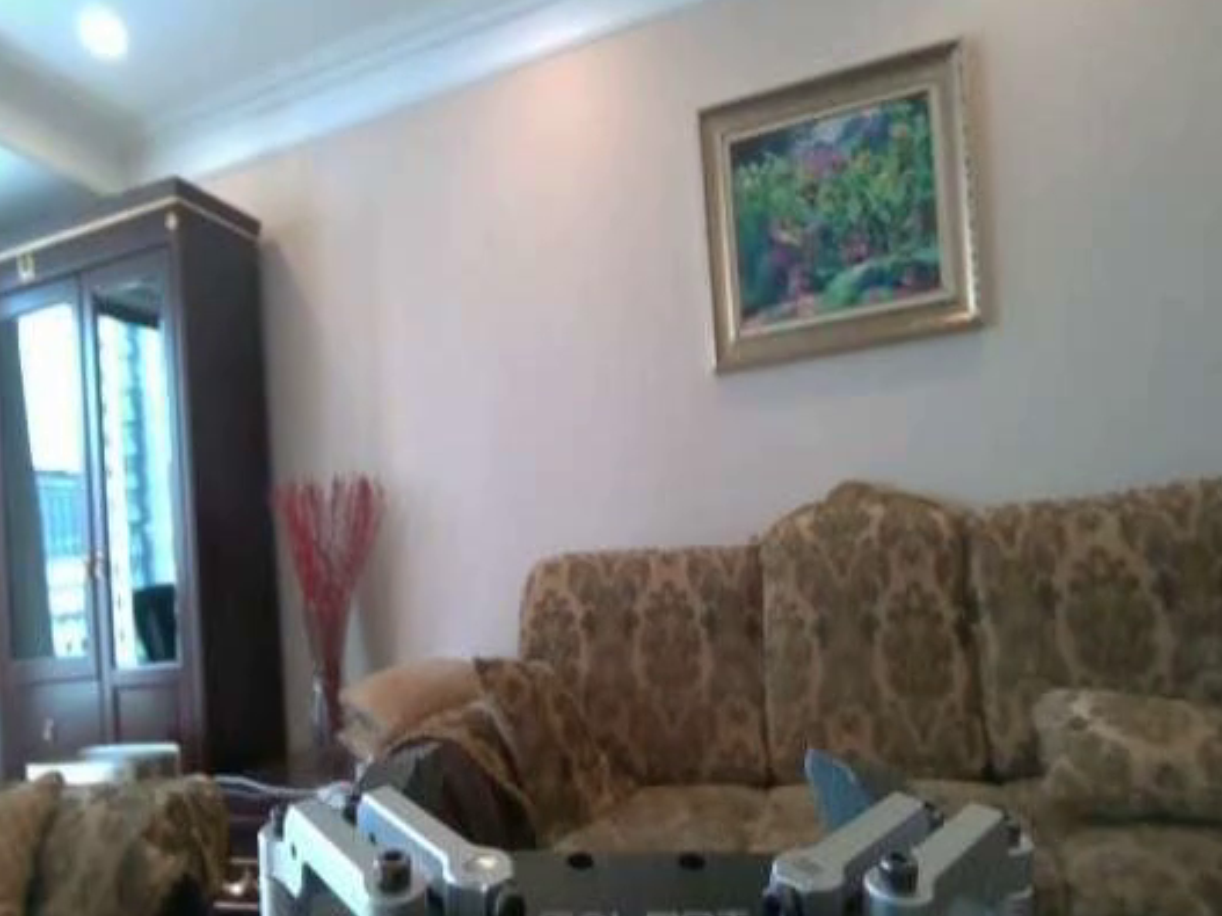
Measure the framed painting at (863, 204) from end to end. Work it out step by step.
Physical size ≈ 78.3 cm
Endpoints: (707, 216), (973, 197)
Apparent size = √((973 − 707)² + (216 − 197)²) = 267 px
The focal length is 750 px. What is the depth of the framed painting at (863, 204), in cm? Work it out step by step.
Distance = focal length × physical size ÷ apparent size = 750 × 78.3 ÷ 267 = 219.9 cm
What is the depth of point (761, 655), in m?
2.085
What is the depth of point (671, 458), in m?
2.497
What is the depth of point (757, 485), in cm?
240.8
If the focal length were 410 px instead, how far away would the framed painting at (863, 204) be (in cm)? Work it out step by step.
Distance = focal length × physical size ÷ apparent size = 410 × 78.3 ÷ 267 = 120.2 cm
